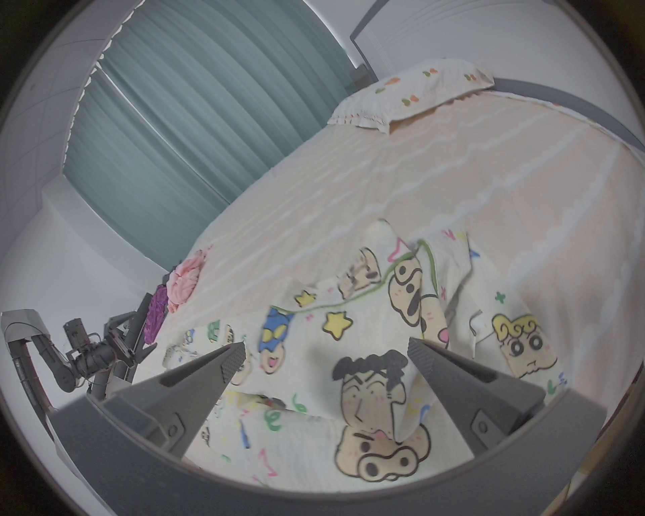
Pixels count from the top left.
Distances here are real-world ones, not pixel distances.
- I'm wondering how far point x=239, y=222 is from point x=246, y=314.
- 51.4 centimetres
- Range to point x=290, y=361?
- 10.7 centimetres
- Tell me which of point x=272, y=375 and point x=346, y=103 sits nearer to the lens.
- point x=272, y=375
